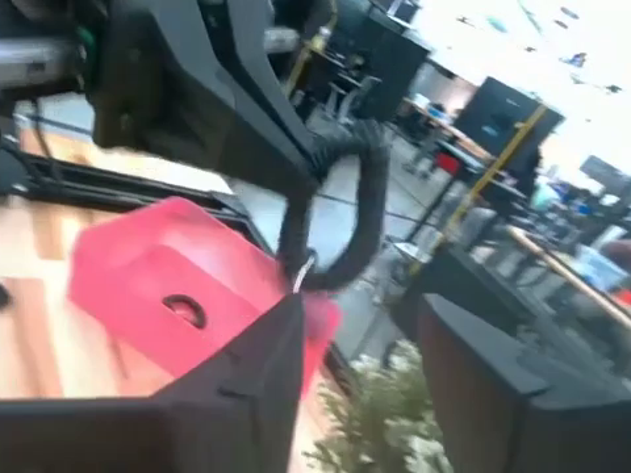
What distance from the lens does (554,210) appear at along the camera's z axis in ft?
9.598

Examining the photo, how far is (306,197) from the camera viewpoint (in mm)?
151

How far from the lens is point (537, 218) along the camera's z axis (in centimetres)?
291.9

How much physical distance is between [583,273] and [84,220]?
2661 millimetres

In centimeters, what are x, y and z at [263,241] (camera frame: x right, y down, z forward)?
(-8.1, 0.8, 67.5)

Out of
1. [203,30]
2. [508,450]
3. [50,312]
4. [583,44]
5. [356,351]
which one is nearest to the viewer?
[508,450]

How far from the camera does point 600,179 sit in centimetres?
357.7

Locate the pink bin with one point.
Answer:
(182, 309)

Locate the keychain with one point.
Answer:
[341, 197]

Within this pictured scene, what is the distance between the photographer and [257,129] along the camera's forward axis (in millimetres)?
142

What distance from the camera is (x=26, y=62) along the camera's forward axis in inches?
4.95

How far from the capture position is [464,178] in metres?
3.214

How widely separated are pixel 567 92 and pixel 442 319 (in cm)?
478.5

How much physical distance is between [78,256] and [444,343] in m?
0.381

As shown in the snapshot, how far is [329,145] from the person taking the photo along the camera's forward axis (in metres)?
0.149

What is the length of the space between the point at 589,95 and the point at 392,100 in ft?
6.157

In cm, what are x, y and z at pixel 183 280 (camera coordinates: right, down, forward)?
(-16.0, 5.4, 52.0)

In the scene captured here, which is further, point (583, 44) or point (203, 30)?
point (583, 44)

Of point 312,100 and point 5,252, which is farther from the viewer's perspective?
point 312,100
